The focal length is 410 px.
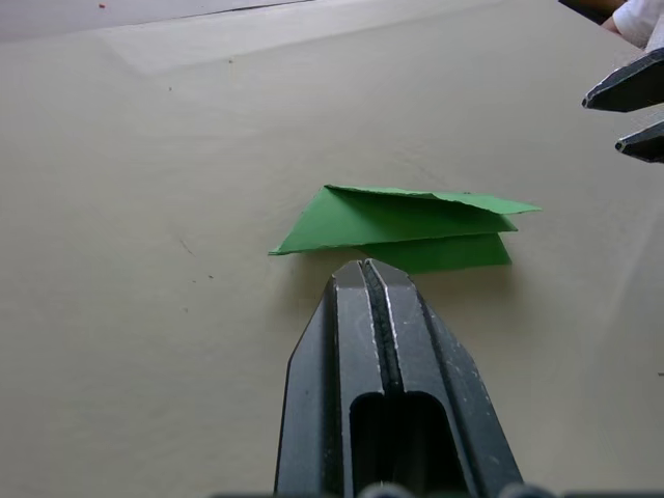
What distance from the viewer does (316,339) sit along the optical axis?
0.067 meters

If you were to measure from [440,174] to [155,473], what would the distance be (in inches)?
8.65

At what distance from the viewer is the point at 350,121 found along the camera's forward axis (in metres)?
0.272

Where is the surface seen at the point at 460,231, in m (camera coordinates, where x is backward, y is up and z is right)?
(-0.221, 0.008, 0.069)

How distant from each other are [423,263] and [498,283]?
4.2cm

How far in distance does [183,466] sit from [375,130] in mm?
221

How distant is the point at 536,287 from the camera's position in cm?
21.9

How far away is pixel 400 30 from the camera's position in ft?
1.234

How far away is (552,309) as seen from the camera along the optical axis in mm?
213

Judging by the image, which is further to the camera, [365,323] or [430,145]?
[430,145]

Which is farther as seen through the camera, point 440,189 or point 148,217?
point 440,189

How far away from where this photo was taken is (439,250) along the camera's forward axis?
21.9 centimetres

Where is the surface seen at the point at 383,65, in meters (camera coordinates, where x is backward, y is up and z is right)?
(-0.324, 0.144, 0.040)

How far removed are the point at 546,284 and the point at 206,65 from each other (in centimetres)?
24.3

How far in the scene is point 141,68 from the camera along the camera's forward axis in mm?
242

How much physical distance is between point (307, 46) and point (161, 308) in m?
0.239

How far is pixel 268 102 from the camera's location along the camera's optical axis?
259mm

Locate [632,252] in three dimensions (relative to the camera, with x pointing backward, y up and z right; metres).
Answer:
(-0.262, -0.004, 0.194)

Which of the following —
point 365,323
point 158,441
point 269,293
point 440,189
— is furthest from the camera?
point 440,189

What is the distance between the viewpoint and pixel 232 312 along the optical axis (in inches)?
6.56

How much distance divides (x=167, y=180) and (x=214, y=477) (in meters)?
0.133

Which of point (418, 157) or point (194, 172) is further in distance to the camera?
point (418, 157)

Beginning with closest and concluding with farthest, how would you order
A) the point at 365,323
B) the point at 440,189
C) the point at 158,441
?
the point at 365,323 → the point at 158,441 → the point at 440,189
